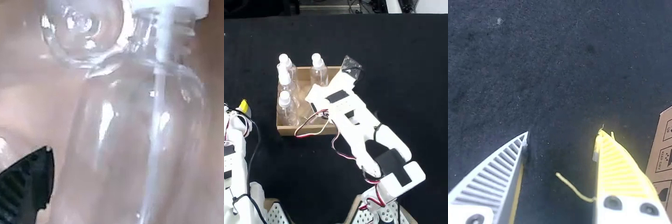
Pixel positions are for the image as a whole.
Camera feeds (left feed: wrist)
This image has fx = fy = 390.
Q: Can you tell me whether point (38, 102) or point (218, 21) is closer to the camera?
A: point (218, 21)
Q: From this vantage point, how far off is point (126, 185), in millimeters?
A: 158 millimetres
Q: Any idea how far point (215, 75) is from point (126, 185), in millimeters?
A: 55 millimetres
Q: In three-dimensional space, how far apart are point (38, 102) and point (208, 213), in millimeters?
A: 83 millimetres
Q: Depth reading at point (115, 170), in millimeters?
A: 159 millimetres
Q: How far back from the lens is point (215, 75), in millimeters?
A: 140 millimetres
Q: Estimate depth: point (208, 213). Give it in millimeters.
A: 150 millimetres
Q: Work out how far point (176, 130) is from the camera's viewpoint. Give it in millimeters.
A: 145 millimetres
